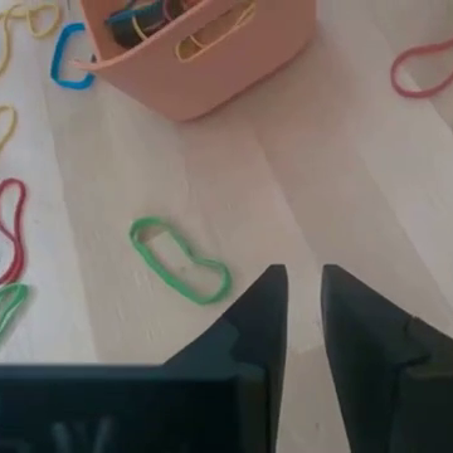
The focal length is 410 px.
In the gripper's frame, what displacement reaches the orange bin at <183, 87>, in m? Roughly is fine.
0.06m to the left / 0.05m up / 0.15m forward
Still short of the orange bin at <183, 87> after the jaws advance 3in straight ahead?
Yes
